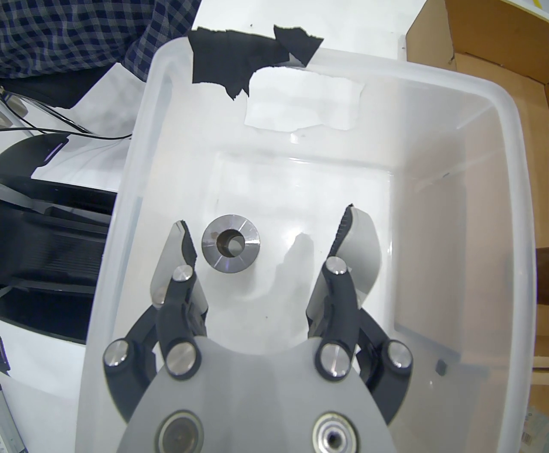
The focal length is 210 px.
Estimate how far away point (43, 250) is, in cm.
42.2
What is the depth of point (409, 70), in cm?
9.9
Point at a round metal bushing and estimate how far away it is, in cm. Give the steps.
Location: (231, 238)
Edges: (204, 256), (257, 230)
Apparent size = √((257 − 204)² + (256 − 230)²) = 59 px
Actual size ≈ 3.7 cm
Distance from the camera = focal length × actual size ÷ apparent size = 210 × 3.7 ÷ 59 = 13.2 cm
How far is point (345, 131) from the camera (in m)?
0.150
